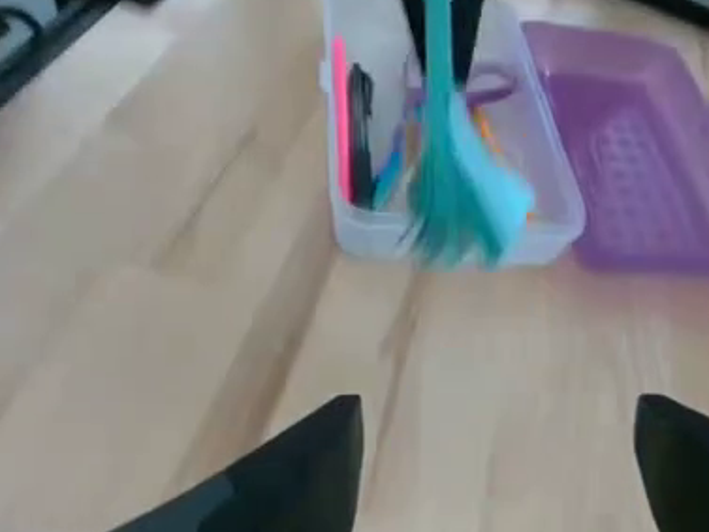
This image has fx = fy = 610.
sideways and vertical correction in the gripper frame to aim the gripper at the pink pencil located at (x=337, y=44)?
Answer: left: 76 mm, then up: 80 mm
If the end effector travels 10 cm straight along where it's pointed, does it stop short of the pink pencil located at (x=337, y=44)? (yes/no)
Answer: yes
